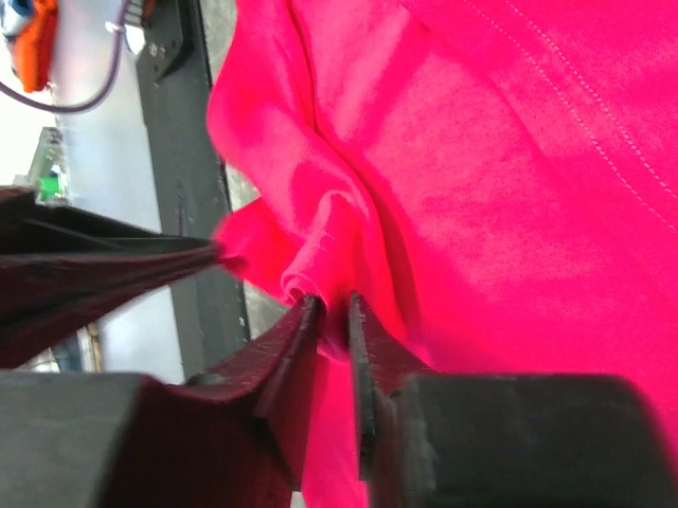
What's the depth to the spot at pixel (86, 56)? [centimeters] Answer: 53.9 centimeters.
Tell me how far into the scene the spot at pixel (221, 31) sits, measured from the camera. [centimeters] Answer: 29.2 centimeters.
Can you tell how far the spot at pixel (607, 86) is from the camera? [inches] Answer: 4.7 inches.
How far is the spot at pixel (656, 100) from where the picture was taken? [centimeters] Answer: 11.1 centimeters.
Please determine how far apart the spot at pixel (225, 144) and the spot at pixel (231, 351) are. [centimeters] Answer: 15.8 centimeters.
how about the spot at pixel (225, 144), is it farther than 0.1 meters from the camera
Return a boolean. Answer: True
